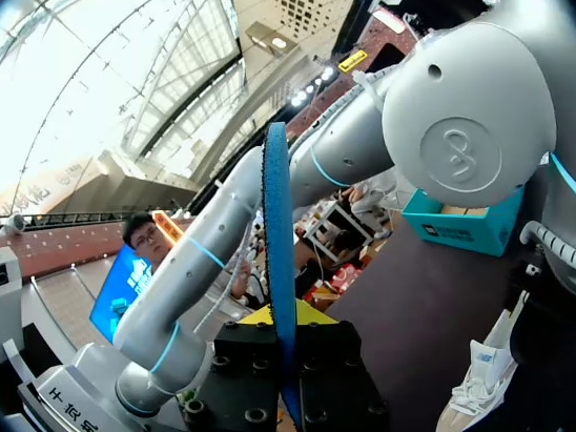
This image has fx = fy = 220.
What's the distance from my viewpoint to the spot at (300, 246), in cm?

The depth is 284.1 centimetres.

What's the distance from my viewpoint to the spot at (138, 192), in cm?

The depth is 497.9 centimetres.

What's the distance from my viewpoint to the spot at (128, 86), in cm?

The depth is 342.5 centimetres.

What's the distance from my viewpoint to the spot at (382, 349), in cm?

The depth is 49.2 centimetres.

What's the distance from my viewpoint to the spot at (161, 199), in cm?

The depth is 606.4 centimetres.

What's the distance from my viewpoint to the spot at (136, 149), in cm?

The depth is 487.6 centimetres.

